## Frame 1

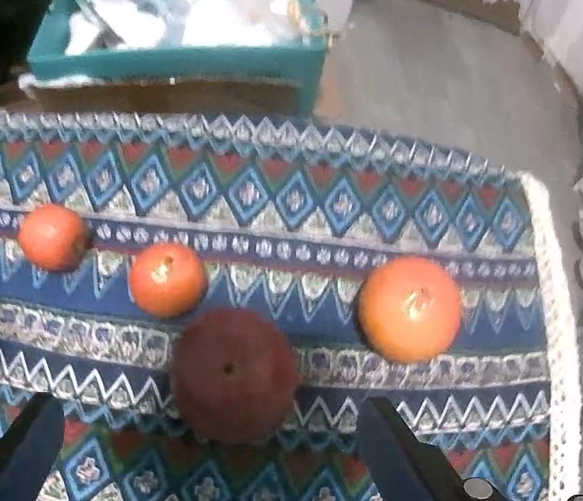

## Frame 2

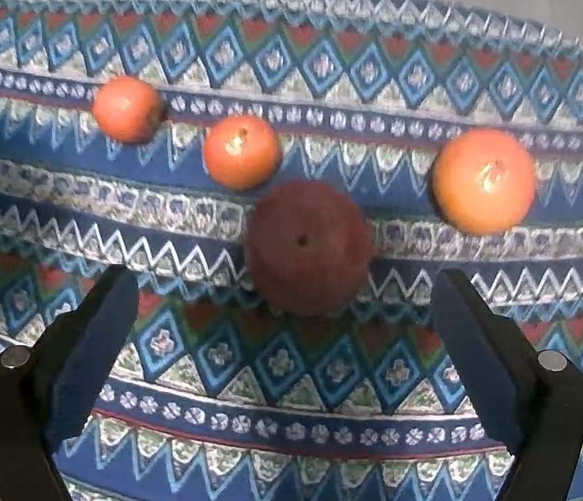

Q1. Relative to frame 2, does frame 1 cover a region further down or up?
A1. up

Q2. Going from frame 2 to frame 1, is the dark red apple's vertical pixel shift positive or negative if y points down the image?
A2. positive

